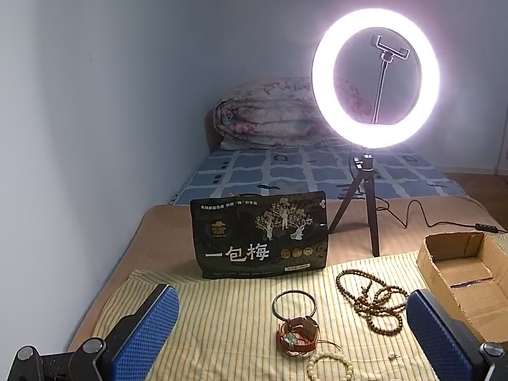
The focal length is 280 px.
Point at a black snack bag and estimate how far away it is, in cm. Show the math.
Pixel: (249, 235)
Opposite edges: (194, 239), (327, 231)
Size in the image = sqrt((327 - 194)^2 + (239 - 231)^2) = 133 px
Physical size: about 23.4 cm
Depth = focal length * physical size / size in the image = 280 * 23.4 / 133 = 49.3 cm
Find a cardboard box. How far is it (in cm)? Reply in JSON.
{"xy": [468, 274], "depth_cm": 44.9}
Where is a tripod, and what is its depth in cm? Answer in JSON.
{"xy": [364, 164], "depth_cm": 51.8}
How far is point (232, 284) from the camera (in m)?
0.471
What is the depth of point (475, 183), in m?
1.704
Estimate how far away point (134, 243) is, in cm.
57.6
